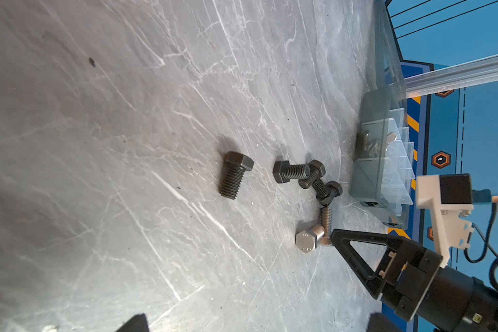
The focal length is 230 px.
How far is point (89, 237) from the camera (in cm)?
12.2
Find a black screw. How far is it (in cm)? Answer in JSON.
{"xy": [238, 162], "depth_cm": 17.6}
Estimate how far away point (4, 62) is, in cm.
9.7
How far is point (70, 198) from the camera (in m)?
0.116
